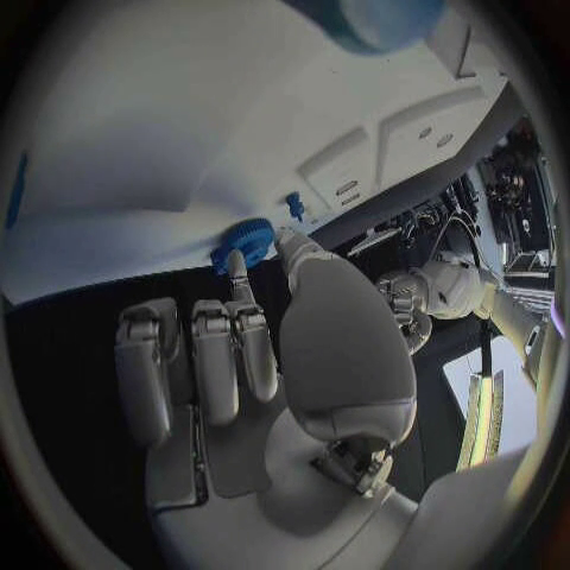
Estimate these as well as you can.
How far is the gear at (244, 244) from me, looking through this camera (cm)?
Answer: About 15.0 cm.
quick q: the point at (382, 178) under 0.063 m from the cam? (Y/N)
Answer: N.
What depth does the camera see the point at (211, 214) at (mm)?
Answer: About 111 mm.
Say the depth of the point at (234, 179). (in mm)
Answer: About 88 mm.
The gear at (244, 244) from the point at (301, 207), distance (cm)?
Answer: About 6.0 cm.
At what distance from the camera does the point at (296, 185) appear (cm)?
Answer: About 12.5 cm.
